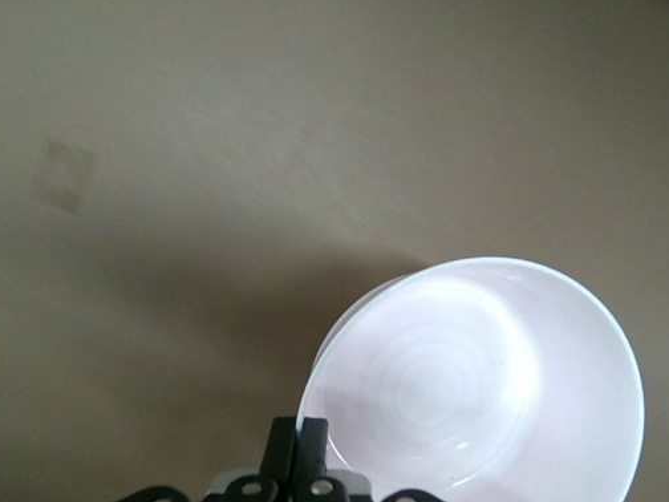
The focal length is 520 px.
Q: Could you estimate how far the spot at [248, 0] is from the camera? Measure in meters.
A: ~0.234 m
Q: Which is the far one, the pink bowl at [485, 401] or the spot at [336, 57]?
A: the spot at [336, 57]
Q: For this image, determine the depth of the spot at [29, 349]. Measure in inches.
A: ~9.2 in
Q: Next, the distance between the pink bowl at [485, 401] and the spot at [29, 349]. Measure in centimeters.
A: ~20.4 cm
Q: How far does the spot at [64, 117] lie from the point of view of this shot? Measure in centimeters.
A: ~22.8 cm
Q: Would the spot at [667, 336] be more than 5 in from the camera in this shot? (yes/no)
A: yes
